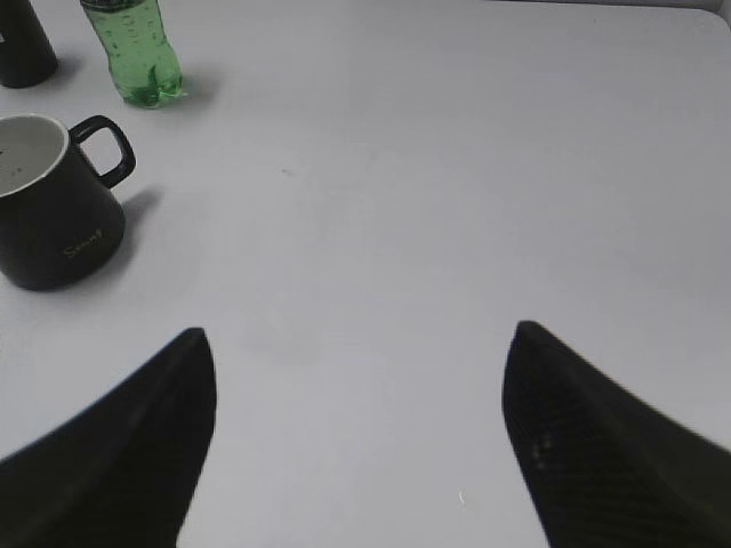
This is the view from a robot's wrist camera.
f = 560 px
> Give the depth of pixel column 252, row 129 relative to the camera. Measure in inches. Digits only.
19.5
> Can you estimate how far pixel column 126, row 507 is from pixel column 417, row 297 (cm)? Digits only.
31.1
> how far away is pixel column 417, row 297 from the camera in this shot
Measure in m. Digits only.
0.382
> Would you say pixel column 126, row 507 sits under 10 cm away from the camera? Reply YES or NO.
YES
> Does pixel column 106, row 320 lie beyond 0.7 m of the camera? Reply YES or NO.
NO
